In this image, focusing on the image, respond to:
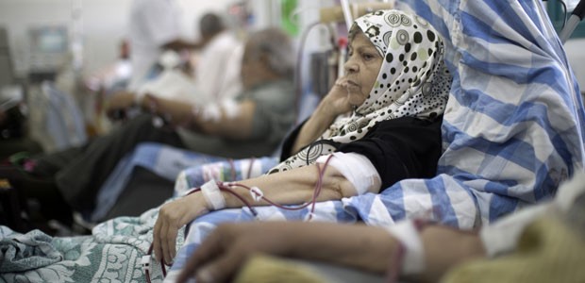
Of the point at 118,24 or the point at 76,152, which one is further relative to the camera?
the point at 118,24

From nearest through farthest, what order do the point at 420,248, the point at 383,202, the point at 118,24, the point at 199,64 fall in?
the point at 420,248
the point at 383,202
the point at 199,64
the point at 118,24

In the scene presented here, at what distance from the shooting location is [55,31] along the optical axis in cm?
816

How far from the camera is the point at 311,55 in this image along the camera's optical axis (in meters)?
3.29

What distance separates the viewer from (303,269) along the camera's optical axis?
915 mm

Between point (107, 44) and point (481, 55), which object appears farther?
point (107, 44)

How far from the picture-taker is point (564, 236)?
83 cm

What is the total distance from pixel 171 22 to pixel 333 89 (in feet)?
10.7

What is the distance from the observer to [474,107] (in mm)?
1624

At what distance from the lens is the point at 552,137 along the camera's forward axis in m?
1.46

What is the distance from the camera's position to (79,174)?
9.81 feet

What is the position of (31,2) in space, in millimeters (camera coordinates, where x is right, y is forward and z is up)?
(-3249, 8312, 1733)

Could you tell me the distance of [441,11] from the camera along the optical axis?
6.30ft

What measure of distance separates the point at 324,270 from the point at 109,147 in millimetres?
2350

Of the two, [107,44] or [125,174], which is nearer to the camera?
[125,174]

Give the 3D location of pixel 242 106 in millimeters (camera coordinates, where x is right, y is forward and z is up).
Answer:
(-255, 3371, 179)

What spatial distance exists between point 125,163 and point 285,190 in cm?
165

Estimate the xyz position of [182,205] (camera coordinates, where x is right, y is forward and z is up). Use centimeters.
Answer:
(-25, 152, -14)

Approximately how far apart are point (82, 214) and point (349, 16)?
5.04 ft

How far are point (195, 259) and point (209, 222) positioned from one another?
40 cm

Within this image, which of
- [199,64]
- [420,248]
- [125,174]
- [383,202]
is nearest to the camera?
[420,248]

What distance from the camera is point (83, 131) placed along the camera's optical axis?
5004 mm

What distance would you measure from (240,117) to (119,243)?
1635 millimetres
